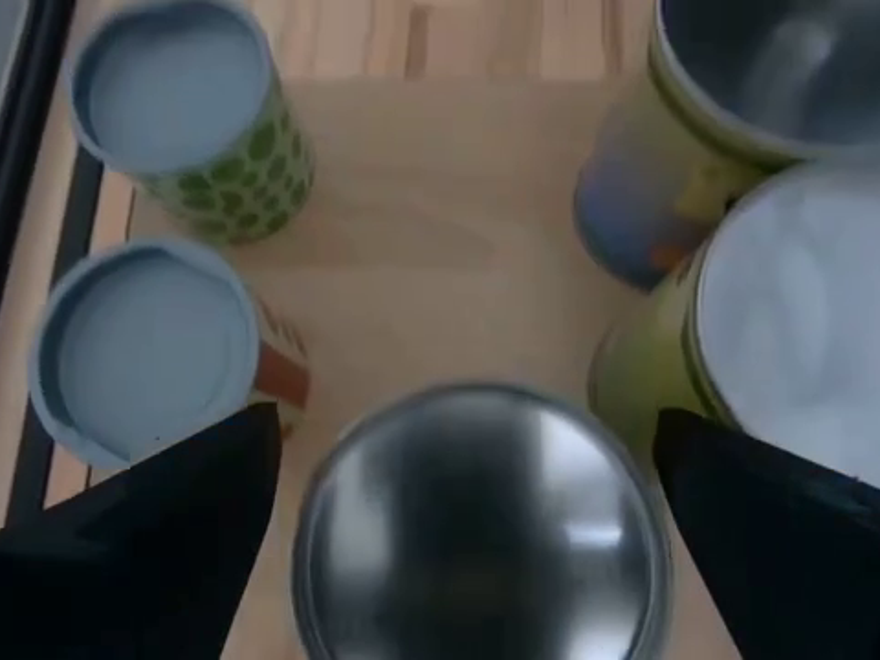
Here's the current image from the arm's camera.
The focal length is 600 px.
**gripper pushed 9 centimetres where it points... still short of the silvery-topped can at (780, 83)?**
no

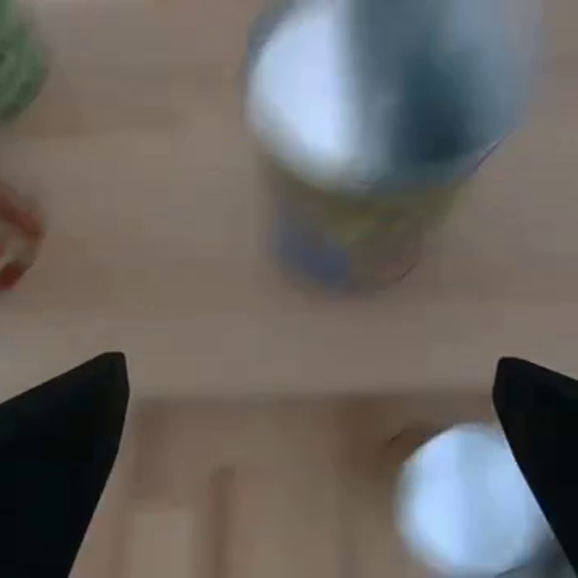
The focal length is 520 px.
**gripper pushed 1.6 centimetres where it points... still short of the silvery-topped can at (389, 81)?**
yes

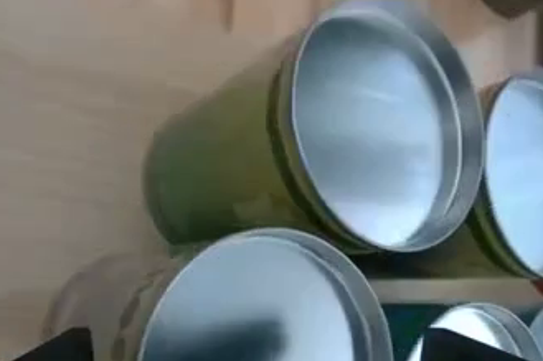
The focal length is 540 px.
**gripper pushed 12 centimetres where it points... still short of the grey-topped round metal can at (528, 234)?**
no

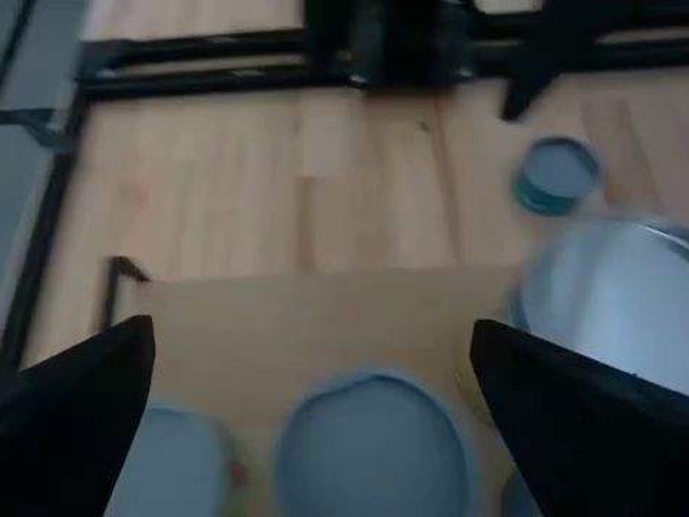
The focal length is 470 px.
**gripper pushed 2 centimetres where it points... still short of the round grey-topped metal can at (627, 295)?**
yes

